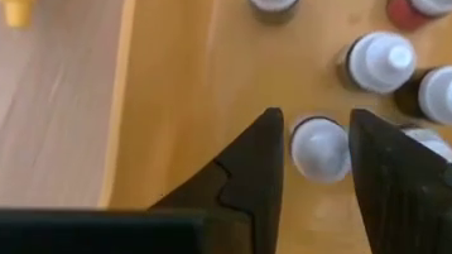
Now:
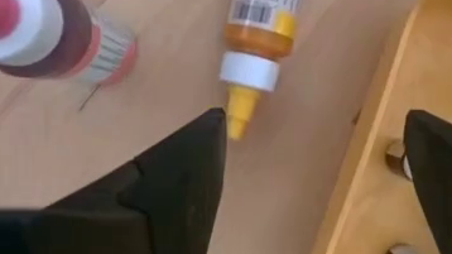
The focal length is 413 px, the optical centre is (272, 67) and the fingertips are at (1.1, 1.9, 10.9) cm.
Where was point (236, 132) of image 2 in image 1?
[16, 17]
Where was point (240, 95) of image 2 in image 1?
out of view
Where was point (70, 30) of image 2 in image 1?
out of view
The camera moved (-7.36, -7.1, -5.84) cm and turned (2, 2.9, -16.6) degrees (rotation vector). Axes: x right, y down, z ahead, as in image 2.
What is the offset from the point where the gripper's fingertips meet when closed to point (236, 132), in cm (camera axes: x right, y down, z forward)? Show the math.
In image 1: (16, 17)
Lens distortion: small
Corrected for the turn = (16, 17) rotated by (-2, -2.9, 16.6) degrees = (12, -46)
Shift in x = 12 − 236 = -224 px
Pixels from centre = 12 − 272 = -260 px
Depth = (focal length × move right − pixels from centre × move ahead) ÷ shift = (413 × (-7.36) − (-260) × (-5.84)) ÷ (-224) = (-3039.68 − 1518.4) ÷ (-224) = -4558.08 ÷ (-224) = 20.3 cm
Right of the camera = (x − centre x) × depth ÷ focal length = (236 − 272) × 20.3 ÷ 413 = -1.8 cm
Down from the camera = (y − centre y) × depth ÷ focal length = (132 − 67) × 20.3 ÷ 413 = 3.2 cm
Offset = (right, down, depth) − fingertips = (-1.8, 3.2, 20.3) − (1.1, 1.9, 10.9) = (-2.9, 1.3, 9.4) cm
Between the fingers? no
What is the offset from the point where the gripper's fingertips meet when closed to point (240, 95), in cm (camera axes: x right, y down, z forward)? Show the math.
In image 1: out of view, so can't triangulate
Estimated depth ≈ 19.4 cm
Right of the camera = (x − centre x) × depth ÷ focal length = (240 − 272) × 19.4 ÷ 413 = -1.5 cm
Down from the camera = (y − centre y) × depth ÷ focal length = (95 − 67) × 19.4 ÷ 413 = 1.3 cm
Offset = (right, down, depth) − fingertips = (-1.5, 1.3, 19.4) − (1.1, 1.9, 10.9) = (-2.6, -0.6, 8.5) cm
Between the fingers? no
